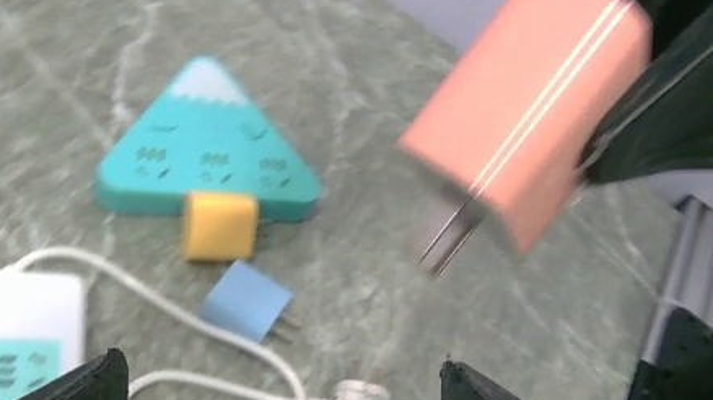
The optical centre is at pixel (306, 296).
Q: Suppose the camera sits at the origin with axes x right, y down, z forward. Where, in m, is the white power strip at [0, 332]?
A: -0.154, 0.018, 0.320
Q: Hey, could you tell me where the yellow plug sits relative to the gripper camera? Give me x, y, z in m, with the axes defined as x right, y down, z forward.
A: -0.054, -0.048, 0.399
